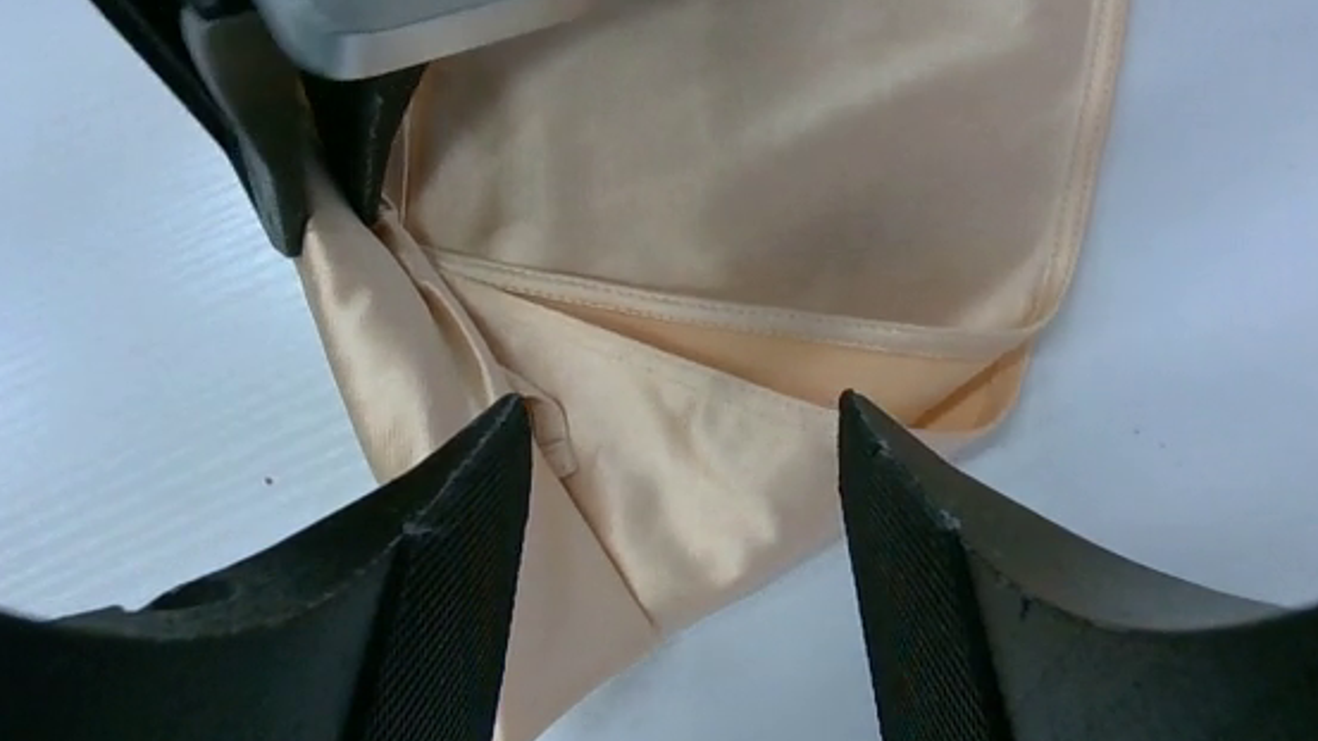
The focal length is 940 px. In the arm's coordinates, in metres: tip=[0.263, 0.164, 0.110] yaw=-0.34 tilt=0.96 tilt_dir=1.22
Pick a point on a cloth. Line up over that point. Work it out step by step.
Cloth: at (720, 201)
Where the gripper would land: (681, 412)
Offset right in the picture ≈ 0.011 m
Offset up in the picture ≈ 0.058 m
Picture right, in the arm's axes = (cos(yaw), sin(yaw)) = (cos(-0.34), sin(-0.34)) = (0.943, -0.333)
Picture up, in the arm's axes = (-sin(yaw), cos(yaw)) = (0.333, 0.943)
Move = offset right · picture right + offset up · picture up = 0.011 · (0.943, -0.333) + 0.058 · (0.333, 0.943) = (0.030, 0.051) m
Goal = tip + move = (0.263, 0.164) + (0.030, 0.051) = (0.293, 0.215) m
Length of the move = √(0.030² + 0.051²) = 0.059 m
Lined up before moving (within 0.02 m)? 0.059 ≥ 0.02, so no
